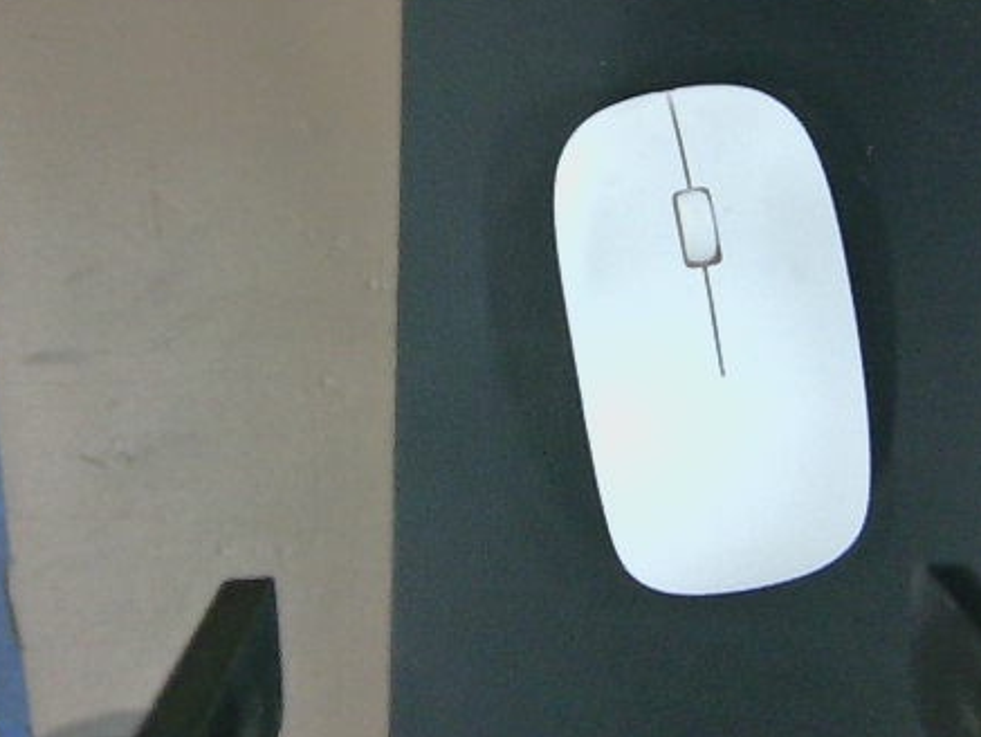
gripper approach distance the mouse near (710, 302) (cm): 5
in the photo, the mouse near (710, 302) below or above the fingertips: above
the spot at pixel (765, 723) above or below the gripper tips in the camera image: below
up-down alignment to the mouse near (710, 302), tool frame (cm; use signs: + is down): -4
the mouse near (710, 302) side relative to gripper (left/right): right
